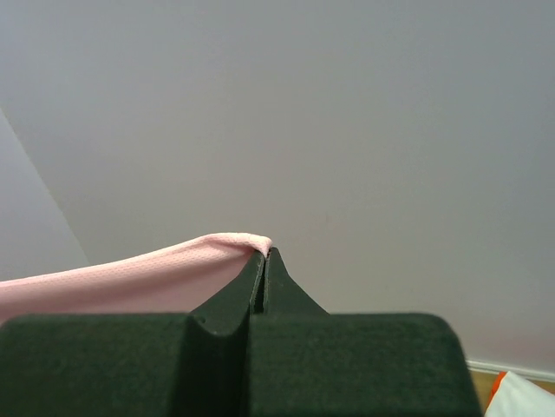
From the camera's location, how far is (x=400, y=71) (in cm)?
47.1

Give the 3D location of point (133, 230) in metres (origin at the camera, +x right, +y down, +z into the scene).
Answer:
(-0.346, 0.048, 0.803)

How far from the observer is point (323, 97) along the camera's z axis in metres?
0.52

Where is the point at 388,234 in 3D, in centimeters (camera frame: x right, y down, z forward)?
(19.3, 4.2, 60.8)

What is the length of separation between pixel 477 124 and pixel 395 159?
120mm

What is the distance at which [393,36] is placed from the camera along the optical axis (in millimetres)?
452

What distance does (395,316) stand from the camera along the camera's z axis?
3.4cm

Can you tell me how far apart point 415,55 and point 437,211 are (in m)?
0.25

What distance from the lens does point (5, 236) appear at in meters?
0.72

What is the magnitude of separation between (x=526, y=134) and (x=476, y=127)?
0.06m

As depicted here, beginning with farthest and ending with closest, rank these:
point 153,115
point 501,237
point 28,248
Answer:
point 28,248
point 153,115
point 501,237

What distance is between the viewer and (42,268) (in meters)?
0.80

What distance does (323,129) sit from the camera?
1.791ft

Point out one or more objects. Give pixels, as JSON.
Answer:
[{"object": "pink cloth", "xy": [131, 274]}]

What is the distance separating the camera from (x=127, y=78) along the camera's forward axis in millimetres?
600

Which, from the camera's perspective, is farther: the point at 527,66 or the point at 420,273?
the point at 420,273

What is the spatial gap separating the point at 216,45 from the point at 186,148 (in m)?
0.20

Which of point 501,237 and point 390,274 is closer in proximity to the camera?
point 501,237
